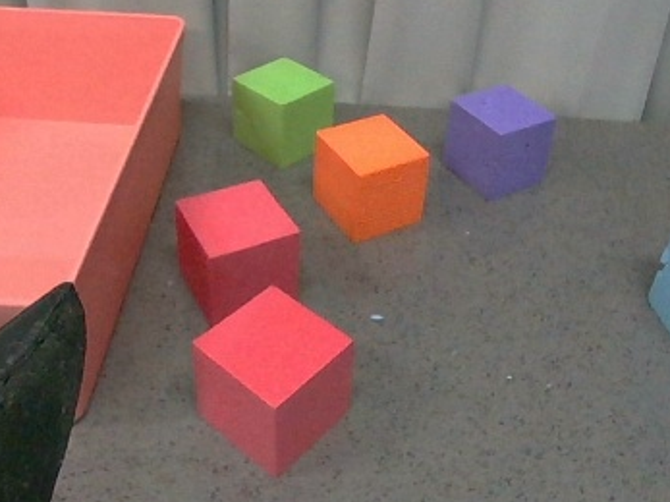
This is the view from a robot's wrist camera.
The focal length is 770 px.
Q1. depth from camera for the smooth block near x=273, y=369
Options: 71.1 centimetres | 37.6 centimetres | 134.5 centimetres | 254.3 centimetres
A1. 37.6 centimetres

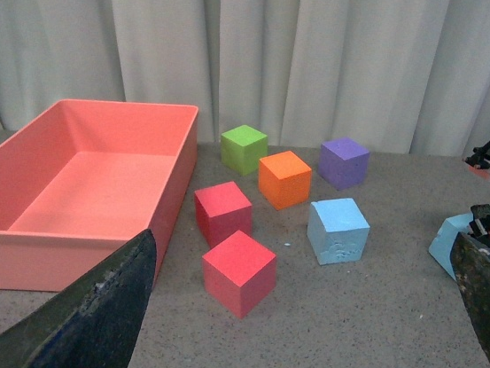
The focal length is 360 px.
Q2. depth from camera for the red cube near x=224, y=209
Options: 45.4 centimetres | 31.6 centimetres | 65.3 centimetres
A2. 45.4 centimetres

